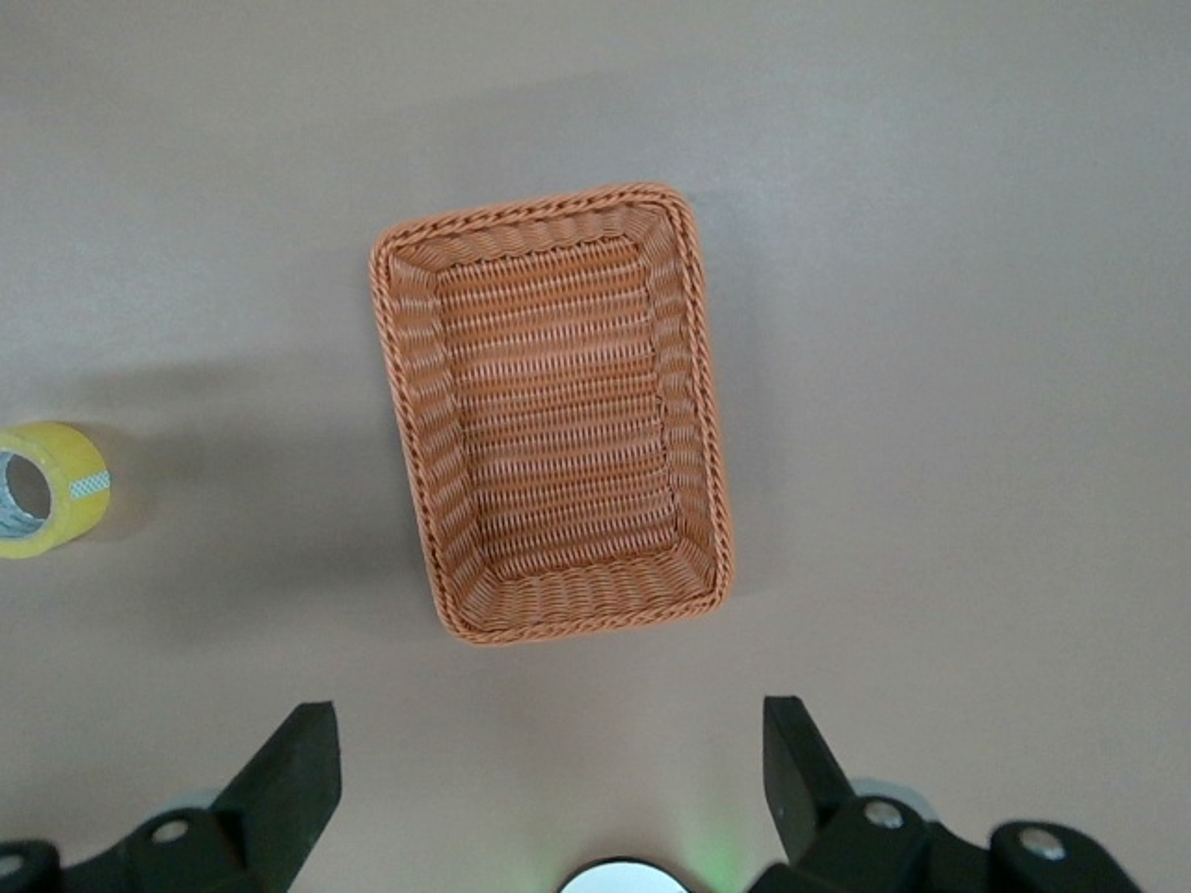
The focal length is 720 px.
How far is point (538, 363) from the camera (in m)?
0.600
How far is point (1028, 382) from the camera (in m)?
0.598
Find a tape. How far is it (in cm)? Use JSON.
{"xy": [47, 486], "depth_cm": 63.3}
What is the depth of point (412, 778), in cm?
68.3
